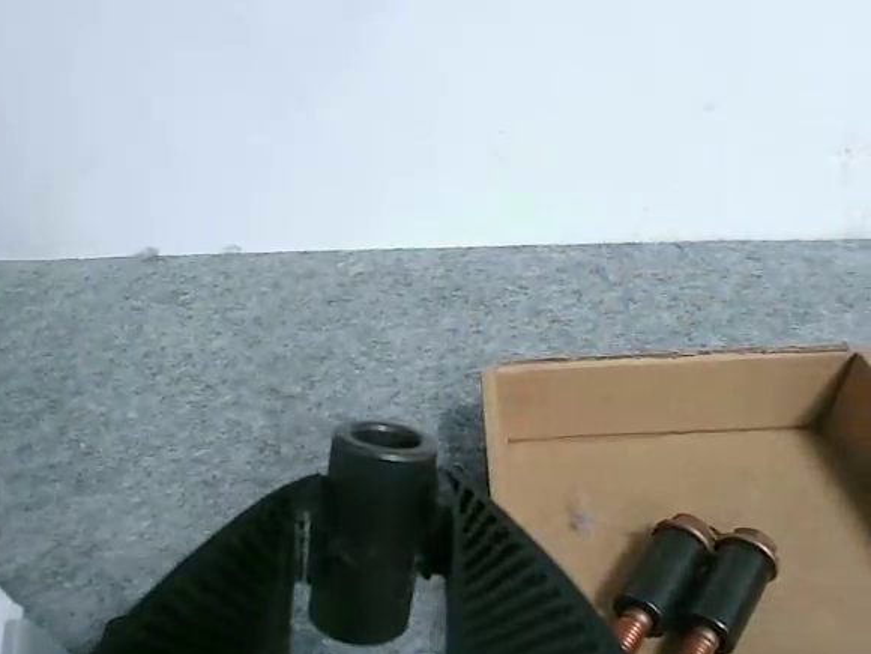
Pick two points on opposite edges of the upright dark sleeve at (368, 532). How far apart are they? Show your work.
Physical size ~ 2.1 cm
Edge pixels: (311, 515), (425, 549)
Size in the image = sqrt((425 - 311)**2 + (549 - 515)**2) = 119 px
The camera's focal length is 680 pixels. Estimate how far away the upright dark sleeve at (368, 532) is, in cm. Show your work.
Depth = focal length * physical size / size in the image = 680 * 2.1 / 119 = 12.0 cm
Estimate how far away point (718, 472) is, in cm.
27.4
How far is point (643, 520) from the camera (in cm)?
25.7
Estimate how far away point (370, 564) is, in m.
0.117
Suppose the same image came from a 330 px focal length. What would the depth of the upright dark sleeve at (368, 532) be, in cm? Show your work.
Depth = focal length * physical size / size in the image = 330 * 2.1 / 119 = 5.8 cm
